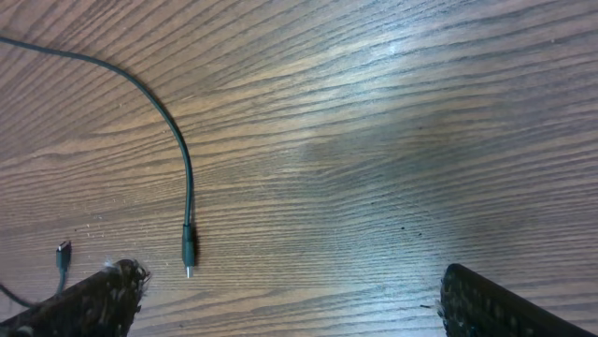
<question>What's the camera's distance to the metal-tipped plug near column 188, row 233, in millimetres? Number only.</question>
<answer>255</answer>
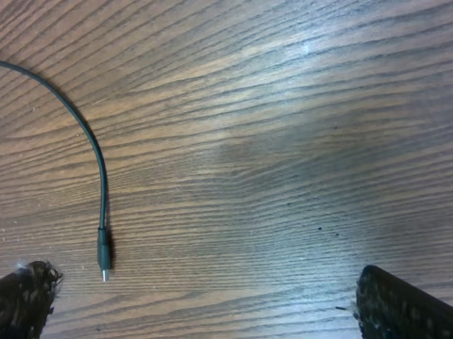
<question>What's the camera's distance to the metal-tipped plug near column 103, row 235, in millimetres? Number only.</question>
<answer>255</answer>
